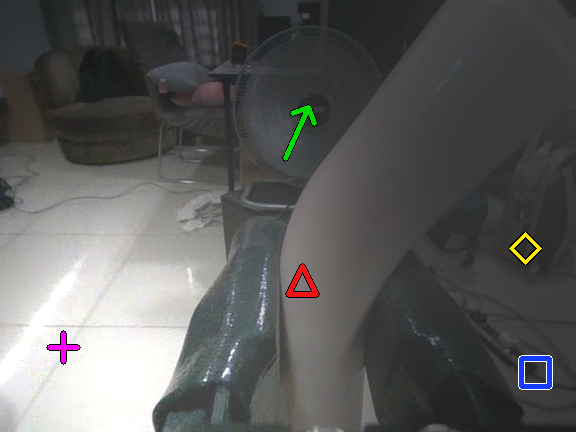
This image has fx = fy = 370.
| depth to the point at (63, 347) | 101.6 centimeters. |
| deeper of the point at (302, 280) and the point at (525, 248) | The point at (525, 248). |
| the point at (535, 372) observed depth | 96.9 centimeters. |
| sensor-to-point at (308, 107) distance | 99.2 centimeters. |
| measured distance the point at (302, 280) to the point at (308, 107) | 97.3 centimeters. |
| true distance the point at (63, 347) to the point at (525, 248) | 151.7 centimeters. |
